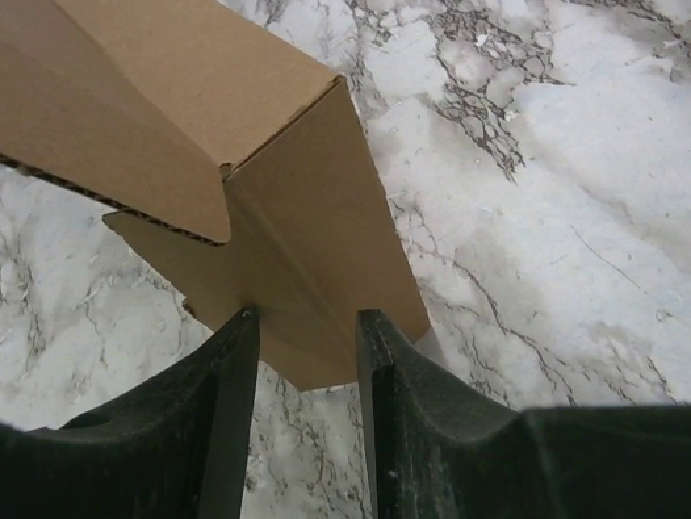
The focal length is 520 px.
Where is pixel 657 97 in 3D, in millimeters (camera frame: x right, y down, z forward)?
(135, -70, 225)

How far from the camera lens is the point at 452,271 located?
8.67 inches

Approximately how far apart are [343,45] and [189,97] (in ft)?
0.726

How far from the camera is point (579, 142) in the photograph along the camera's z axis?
227mm

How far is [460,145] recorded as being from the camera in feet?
0.812

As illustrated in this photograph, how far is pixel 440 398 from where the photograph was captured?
8.3 cm

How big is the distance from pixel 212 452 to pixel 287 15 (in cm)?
32.3

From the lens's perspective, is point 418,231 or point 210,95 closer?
point 210,95

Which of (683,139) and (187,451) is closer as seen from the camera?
(187,451)

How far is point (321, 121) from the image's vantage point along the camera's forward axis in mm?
105

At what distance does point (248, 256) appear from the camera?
125mm

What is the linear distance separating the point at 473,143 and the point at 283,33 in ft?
0.535

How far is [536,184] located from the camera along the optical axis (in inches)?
8.87

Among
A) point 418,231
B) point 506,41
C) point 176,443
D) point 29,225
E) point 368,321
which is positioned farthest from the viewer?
point 29,225

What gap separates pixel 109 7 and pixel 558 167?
0.182 m

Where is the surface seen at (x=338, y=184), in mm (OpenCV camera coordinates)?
(-2, -17, 120)

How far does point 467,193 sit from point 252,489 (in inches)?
6.10

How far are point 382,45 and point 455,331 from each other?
0.582ft

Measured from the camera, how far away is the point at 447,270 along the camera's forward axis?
0.726ft

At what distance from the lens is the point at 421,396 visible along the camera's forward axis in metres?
0.084

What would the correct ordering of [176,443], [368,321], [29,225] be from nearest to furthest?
1. [176,443]
2. [368,321]
3. [29,225]

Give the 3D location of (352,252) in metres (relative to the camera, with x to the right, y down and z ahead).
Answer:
(0.002, -0.002, 0.139)

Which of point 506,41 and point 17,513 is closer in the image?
point 17,513
